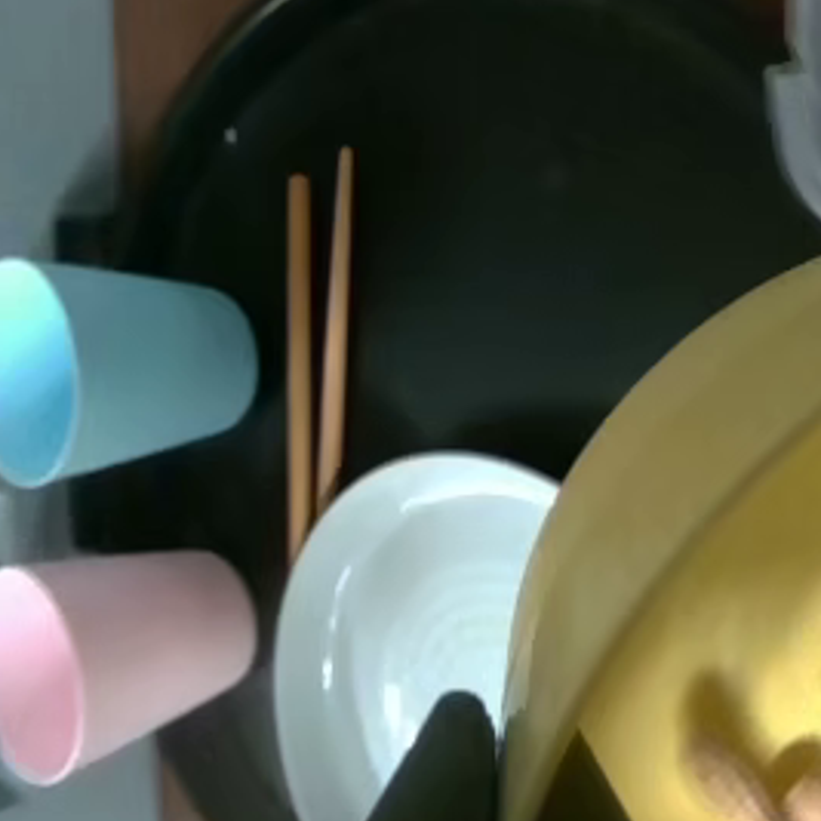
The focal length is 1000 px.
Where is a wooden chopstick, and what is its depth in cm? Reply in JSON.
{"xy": [345, 161], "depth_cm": 35.1}
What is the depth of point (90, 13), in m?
0.432
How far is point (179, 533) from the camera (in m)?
0.432
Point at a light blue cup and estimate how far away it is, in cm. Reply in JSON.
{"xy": [109, 355], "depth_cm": 32.5}
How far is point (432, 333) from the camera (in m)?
0.335
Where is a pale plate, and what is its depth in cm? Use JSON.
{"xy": [407, 570], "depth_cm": 34.5}
